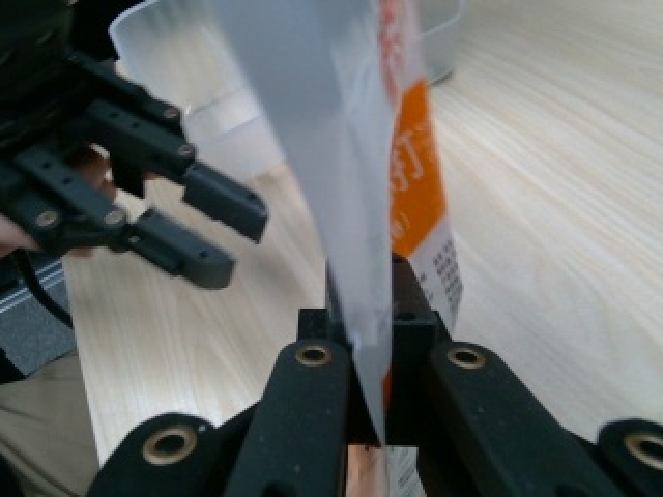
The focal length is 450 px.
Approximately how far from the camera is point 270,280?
0.898 feet

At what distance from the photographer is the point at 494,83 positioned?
13.52 inches

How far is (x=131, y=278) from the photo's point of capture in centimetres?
29.7

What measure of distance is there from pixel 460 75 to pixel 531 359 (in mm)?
238

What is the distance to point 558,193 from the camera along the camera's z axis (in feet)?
0.885

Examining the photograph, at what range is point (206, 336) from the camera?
0.849ft

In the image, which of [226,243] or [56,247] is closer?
[56,247]

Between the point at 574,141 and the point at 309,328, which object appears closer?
the point at 309,328

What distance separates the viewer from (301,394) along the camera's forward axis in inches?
2.44

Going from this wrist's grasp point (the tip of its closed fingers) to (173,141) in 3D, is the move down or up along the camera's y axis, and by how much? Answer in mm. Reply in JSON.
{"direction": "up", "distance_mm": 54}

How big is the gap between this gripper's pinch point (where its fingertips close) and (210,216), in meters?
0.109

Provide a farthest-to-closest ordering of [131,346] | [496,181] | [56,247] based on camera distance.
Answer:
[496,181], [131,346], [56,247]

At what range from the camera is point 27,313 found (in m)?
1.192

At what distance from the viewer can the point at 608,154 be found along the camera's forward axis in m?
0.281

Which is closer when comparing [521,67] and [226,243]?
[226,243]

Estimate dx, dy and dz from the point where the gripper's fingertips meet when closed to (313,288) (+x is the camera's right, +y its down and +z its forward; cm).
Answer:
(-1.6, 1.7, 15.1)

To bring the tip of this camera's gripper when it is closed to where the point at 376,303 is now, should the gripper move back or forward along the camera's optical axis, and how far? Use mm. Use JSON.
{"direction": "back", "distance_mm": 37}

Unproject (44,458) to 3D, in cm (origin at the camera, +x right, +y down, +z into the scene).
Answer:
(-20.8, 15.3, 31.8)

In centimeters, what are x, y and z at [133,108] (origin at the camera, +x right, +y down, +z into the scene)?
(-9.0, -6.4, 20.2)

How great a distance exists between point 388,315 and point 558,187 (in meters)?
0.237

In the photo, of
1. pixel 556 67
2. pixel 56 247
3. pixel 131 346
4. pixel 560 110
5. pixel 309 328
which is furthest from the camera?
pixel 556 67

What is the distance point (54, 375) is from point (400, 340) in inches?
14.64

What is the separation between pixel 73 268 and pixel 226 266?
8.05 inches

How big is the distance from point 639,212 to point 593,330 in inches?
3.21

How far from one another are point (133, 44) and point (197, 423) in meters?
0.360

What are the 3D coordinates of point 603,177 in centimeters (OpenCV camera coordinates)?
(16.1, -4.2, 27.0)

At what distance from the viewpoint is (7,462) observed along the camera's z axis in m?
0.311
